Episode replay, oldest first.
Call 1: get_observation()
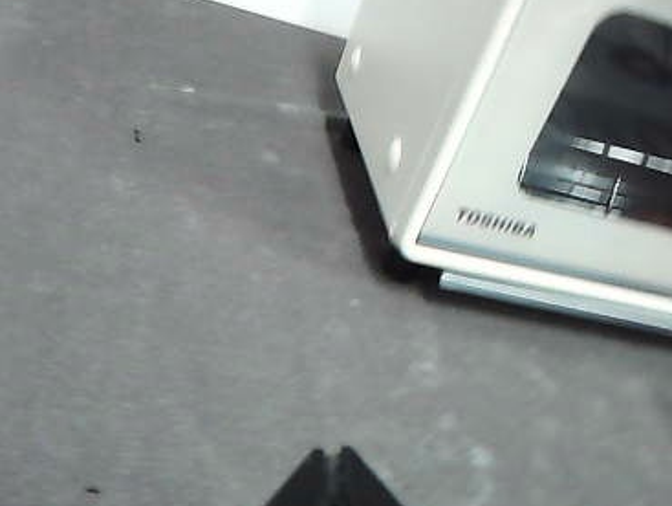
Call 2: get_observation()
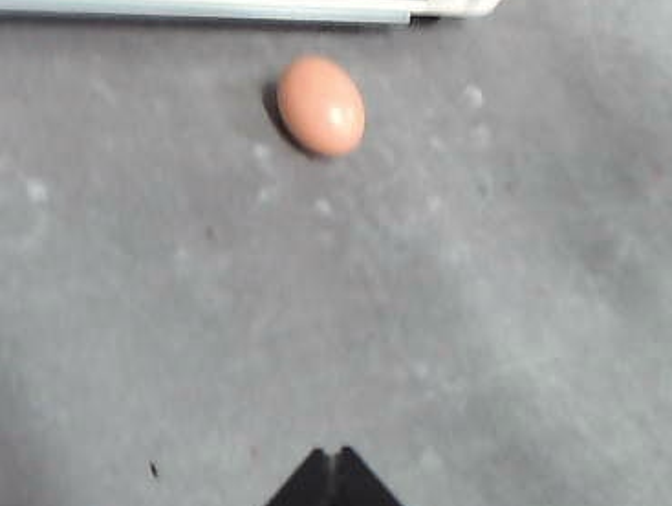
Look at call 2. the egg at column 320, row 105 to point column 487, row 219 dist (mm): 132
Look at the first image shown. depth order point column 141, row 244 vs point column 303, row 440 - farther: point column 141, row 244
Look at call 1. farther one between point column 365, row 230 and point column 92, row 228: point column 365, row 230
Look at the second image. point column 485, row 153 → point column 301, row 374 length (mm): 233
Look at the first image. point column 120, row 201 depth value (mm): 401
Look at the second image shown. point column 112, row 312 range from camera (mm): 359
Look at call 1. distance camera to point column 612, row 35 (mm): 340
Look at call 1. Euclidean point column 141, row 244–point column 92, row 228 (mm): 23
